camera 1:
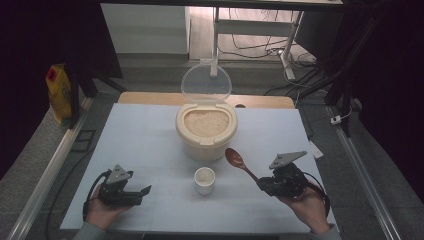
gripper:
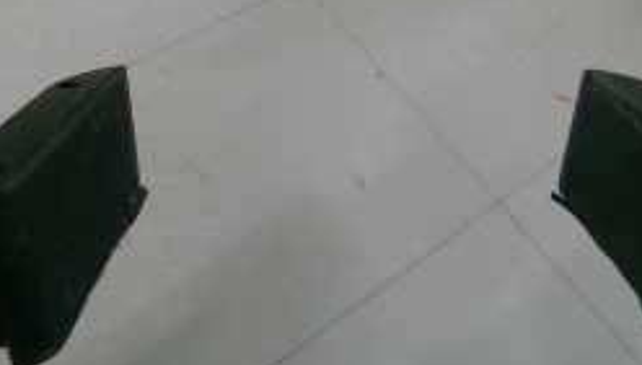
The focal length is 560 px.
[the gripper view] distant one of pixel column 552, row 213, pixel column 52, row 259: Pixel column 552, row 213.
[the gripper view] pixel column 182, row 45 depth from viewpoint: 167 millimeters.
